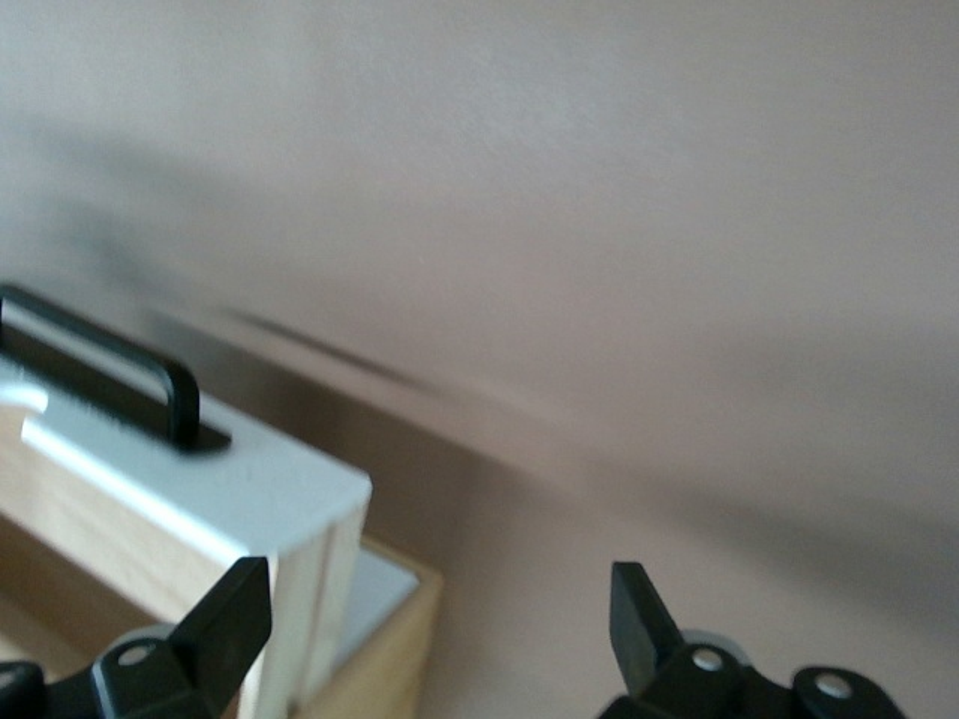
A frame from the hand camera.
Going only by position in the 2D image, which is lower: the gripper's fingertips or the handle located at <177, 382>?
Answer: the gripper's fingertips
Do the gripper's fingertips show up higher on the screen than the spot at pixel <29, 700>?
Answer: yes
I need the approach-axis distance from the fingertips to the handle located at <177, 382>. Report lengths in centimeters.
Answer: 10.8 cm
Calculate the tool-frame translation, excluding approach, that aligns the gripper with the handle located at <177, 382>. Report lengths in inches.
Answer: 5.1 in to the left; 1.5 in up
